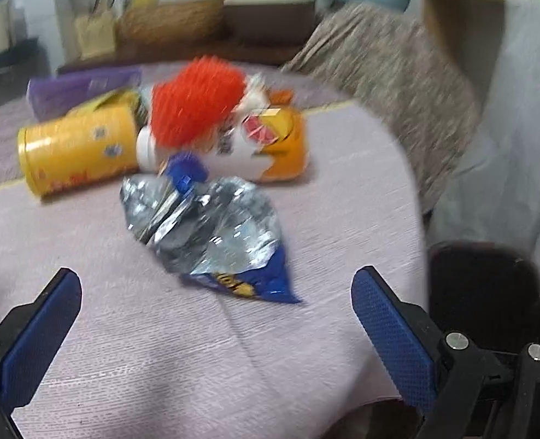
Looking through the camera, the dark bin located at <483, 303> is about 46.7 cm away.
The yellow cup located at <78, 155> has a depth from the camera of 24.9 cm.
The camera is separated from the silver snack bag located at <210, 232> by 18.6 cm.
